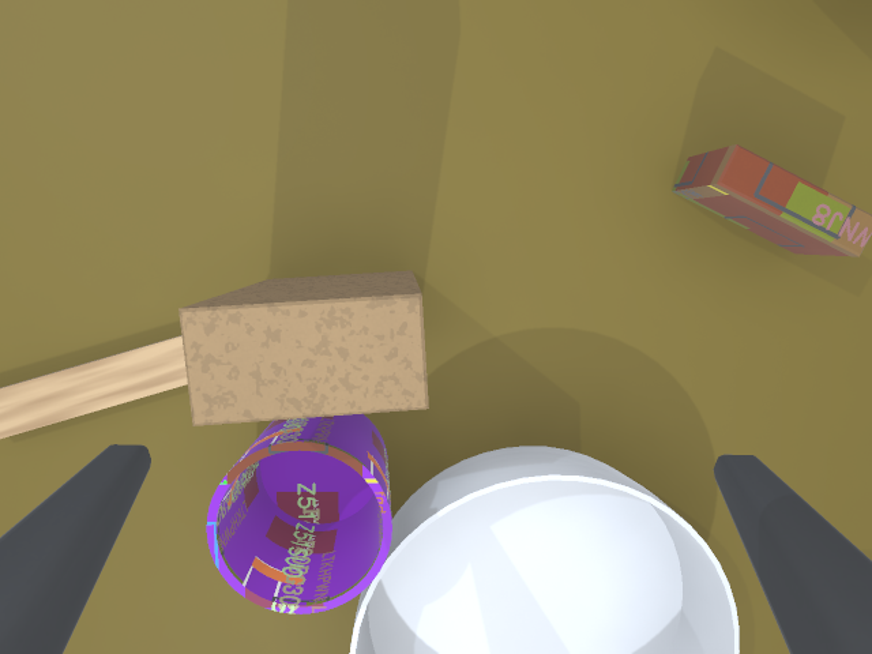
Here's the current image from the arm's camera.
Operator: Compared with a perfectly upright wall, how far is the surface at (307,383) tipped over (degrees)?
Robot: 90
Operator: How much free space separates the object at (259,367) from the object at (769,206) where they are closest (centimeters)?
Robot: 11
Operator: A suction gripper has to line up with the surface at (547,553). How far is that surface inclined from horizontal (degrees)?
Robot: 0
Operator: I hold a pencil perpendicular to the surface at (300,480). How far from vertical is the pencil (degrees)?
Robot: 0
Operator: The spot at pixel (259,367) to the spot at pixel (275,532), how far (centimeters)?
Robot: 11
